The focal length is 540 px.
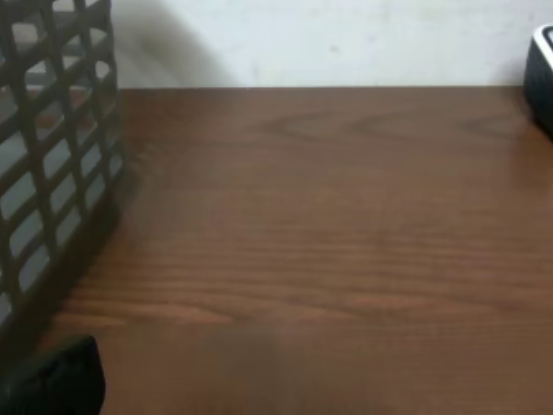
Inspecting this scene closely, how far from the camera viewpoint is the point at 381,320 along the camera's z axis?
1.057ft

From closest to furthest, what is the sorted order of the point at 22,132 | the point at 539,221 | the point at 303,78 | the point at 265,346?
1. the point at 22,132
2. the point at 265,346
3. the point at 539,221
4. the point at 303,78

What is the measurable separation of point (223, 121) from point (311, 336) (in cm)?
29.8

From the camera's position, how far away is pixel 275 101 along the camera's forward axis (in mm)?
590

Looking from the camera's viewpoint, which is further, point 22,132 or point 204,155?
point 204,155

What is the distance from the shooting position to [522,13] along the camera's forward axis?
0.543 meters

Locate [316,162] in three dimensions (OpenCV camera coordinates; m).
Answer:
(0.037, -0.041, 0.478)

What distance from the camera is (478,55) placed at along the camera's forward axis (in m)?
0.574

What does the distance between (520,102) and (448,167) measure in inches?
6.75

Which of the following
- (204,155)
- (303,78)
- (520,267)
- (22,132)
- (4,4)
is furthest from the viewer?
(303,78)

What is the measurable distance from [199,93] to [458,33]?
0.979 ft

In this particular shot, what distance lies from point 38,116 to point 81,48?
54 mm

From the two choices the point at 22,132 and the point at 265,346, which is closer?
the point at 22,132

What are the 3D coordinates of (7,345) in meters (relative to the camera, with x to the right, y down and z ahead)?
(-0.133, 0.068, 0.295)

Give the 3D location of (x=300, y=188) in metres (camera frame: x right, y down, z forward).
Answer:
(0.021, -0.016, 0.445)

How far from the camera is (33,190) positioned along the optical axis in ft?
0.975

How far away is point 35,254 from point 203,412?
12.4 cm

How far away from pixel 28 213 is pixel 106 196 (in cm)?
9.5

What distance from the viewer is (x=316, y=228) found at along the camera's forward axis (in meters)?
0.400

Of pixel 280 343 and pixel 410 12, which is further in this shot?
pixel 410 12

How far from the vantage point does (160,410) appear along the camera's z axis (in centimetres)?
28.9

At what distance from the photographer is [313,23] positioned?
57.5 cm

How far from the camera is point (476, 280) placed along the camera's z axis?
1.118ft
